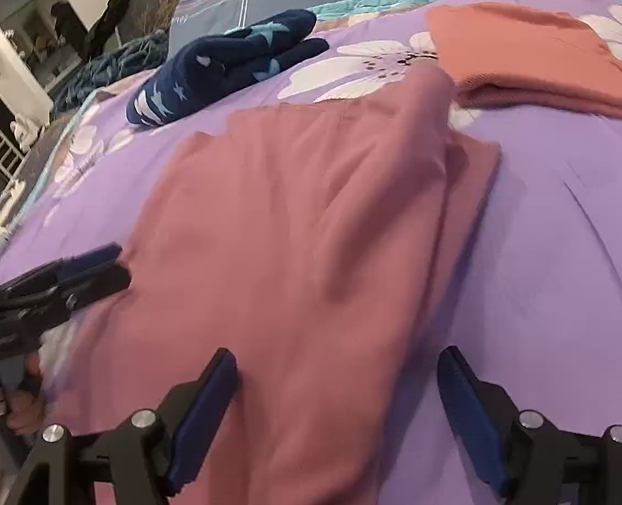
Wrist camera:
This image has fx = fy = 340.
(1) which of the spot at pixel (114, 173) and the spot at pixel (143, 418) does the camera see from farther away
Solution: I'd go with the spot at pixel (114, 173).
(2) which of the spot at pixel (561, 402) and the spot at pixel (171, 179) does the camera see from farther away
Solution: I'd go with the spot at pixel (171, 179).
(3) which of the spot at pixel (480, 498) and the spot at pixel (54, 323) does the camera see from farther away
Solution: I'd go with the spot at pixel (54, 323).
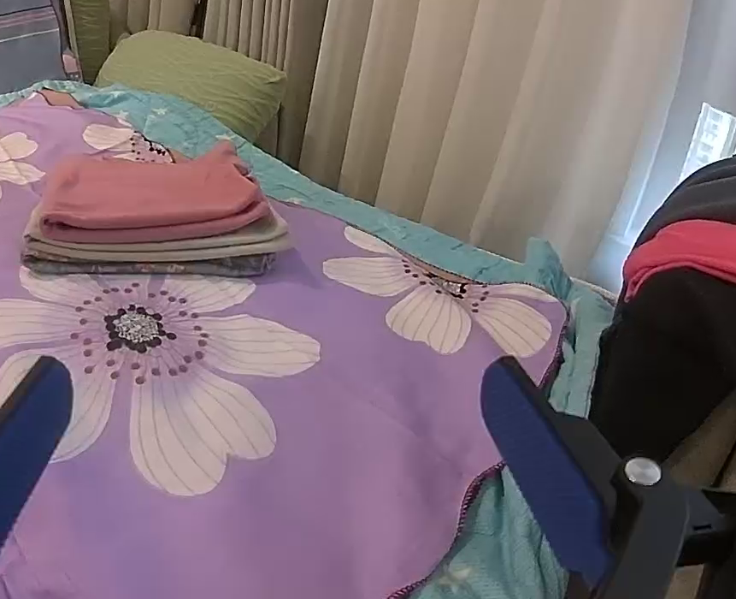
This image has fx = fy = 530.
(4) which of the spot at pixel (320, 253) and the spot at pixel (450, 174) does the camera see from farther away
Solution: I'd go with the spot at pixel (450, 174).
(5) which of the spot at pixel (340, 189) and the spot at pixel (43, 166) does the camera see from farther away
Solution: I'd go with the spot at pixel (340, 189).
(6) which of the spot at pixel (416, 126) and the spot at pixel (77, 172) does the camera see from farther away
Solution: I'd go with the spot at pixel (416, 126).
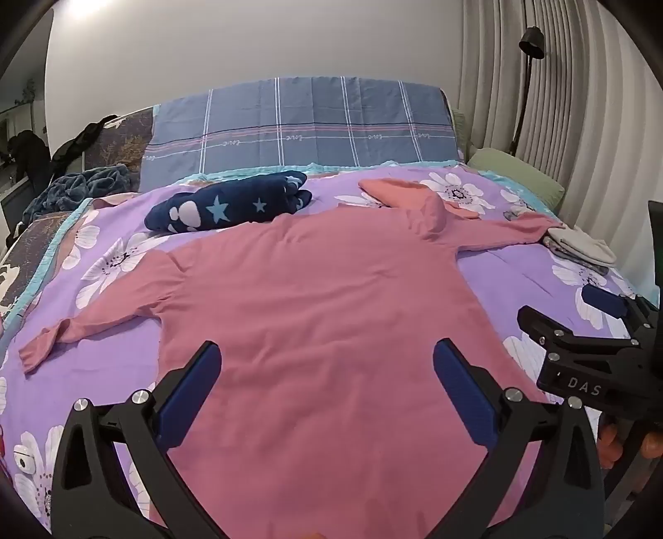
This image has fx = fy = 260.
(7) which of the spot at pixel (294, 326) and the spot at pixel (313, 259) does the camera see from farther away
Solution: I'd go with the spot at pixel (313, 259).
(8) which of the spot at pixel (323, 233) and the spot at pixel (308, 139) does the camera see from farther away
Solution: I'd go with the spot at pixel (308, 139).
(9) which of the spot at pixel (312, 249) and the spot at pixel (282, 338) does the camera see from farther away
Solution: I'd go with the spot at pixel (312, 249).
